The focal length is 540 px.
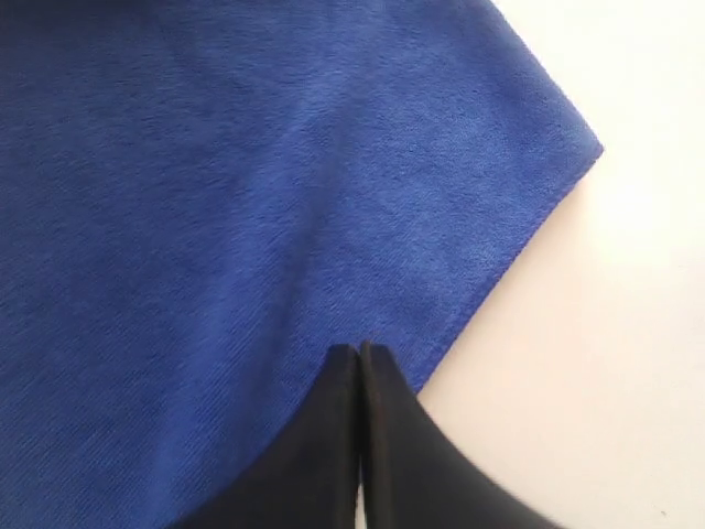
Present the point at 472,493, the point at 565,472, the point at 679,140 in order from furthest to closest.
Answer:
the point at 679,140 > the point at 565,472 > the point at 472,493

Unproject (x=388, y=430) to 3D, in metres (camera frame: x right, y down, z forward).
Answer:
(0.006, 0.028, 0.082)

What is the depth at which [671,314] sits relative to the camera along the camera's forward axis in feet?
0.86

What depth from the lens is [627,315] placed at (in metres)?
0.25

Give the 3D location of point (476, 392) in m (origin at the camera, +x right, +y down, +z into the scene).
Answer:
(0.049, 0.059, 0.210)

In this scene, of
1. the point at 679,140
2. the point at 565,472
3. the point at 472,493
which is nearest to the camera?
the point at 472,493

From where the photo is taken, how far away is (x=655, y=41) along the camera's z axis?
0.31 meters

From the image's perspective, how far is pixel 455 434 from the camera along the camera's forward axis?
0.661ft

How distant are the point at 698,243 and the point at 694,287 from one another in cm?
2.4

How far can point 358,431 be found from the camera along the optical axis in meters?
0.09

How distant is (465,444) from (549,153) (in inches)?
4.67

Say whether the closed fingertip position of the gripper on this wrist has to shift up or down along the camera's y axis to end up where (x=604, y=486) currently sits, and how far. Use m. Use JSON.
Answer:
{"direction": "down", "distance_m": 0.069}

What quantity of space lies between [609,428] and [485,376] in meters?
0.07

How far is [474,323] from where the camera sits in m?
0.22

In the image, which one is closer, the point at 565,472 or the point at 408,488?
the point at 408,488

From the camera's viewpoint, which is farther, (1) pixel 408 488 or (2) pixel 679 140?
(2) pixel 679 140

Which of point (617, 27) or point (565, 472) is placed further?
point (617, 27)

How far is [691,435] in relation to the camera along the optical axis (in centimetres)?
24.9

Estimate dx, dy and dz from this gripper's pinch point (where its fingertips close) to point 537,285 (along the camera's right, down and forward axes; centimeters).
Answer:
(7.9, -1.2, 11.5)

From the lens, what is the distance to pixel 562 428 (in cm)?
22.3

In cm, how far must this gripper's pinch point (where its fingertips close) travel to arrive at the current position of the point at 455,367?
9.8

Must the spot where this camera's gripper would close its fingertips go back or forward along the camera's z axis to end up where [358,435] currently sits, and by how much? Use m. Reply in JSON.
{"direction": "back", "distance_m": 0.026}

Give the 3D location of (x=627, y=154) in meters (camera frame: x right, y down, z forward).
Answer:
(0.139, -0.043, 0.275)

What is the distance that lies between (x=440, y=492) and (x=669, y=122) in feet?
0.96

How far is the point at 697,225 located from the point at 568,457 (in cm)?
14.6

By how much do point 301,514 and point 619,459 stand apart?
0.706ft

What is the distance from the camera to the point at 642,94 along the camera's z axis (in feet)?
0.95
